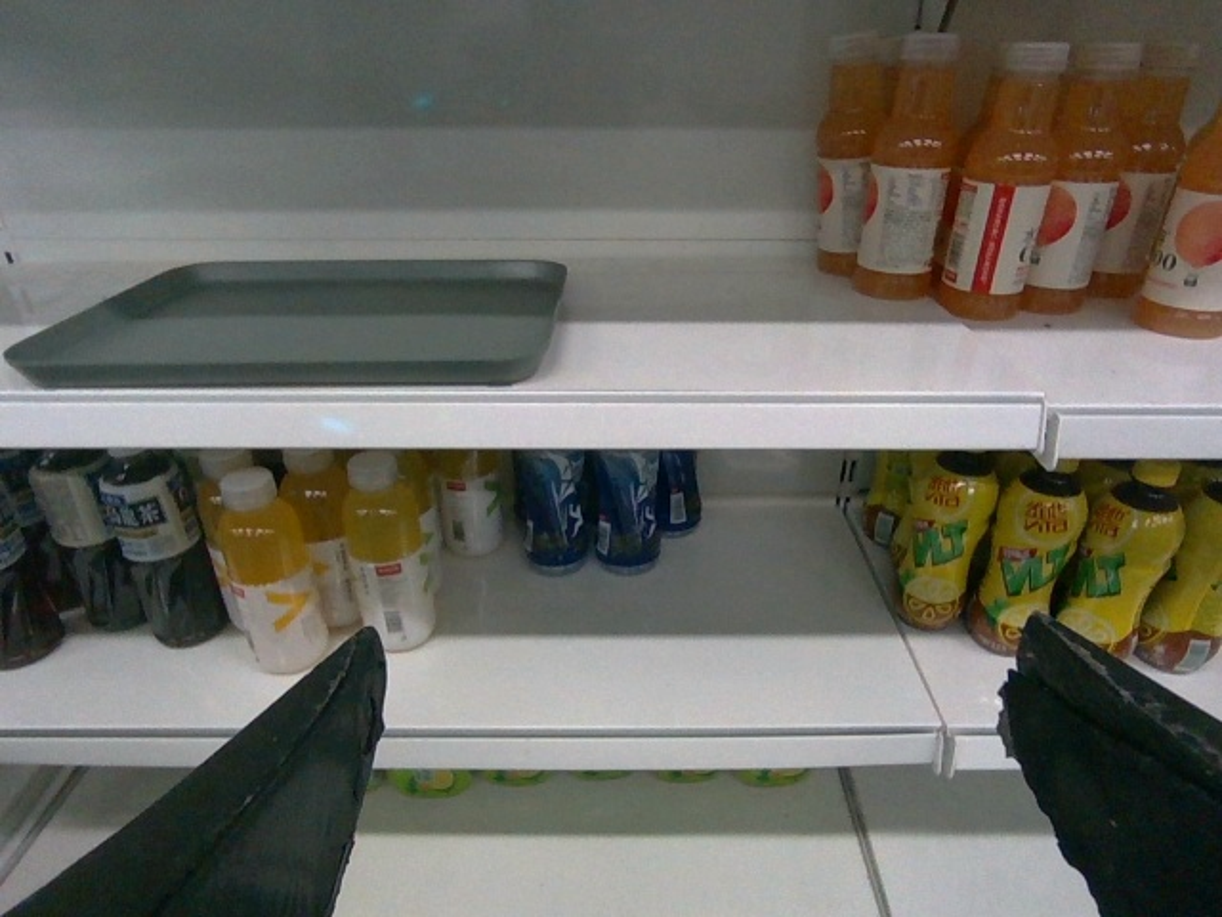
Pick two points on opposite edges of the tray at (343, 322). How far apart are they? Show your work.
True span ≈ 35.5 cm
Endpoints: (52, 325), (554, 321)
Span in pixels = √((554 - 52)² + (325 - 321)²) = 502 px
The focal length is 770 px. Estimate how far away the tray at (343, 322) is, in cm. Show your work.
Distance from the camera = focal length × true span / span in pixels = 770 × 35.5 / 502 = 54.5 cm
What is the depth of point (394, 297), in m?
0.64
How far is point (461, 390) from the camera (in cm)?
48.3
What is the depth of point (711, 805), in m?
0.86
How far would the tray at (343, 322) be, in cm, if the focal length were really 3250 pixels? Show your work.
Distance from the camera = focal length × true span / span in pixels = 3250 × 35.5 / 502 = 229.8 cm
